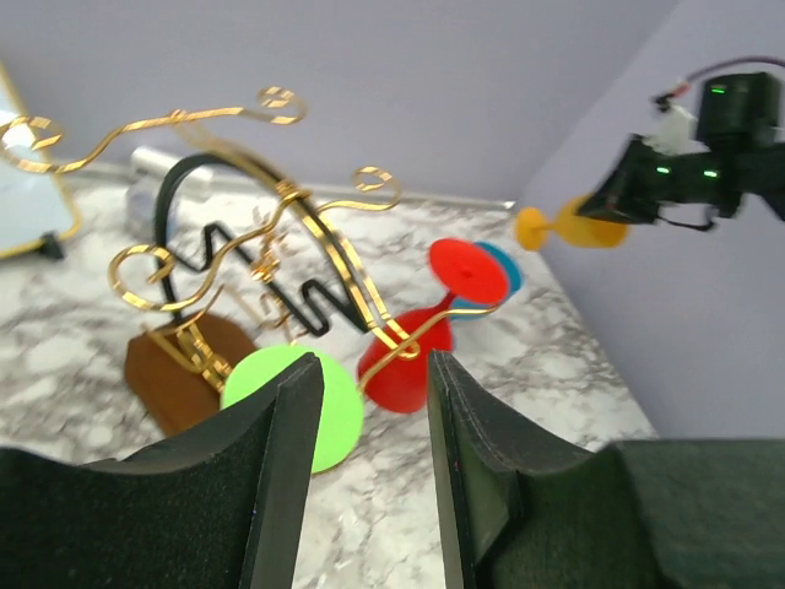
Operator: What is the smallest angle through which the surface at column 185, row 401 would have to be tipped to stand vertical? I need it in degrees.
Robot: Around 89°.
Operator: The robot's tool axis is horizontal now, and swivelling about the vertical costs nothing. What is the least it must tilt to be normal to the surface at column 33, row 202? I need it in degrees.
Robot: Around 58°.
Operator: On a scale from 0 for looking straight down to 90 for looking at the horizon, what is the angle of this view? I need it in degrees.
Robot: Around 47°.
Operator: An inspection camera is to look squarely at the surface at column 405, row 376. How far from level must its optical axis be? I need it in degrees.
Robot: Around 14°.
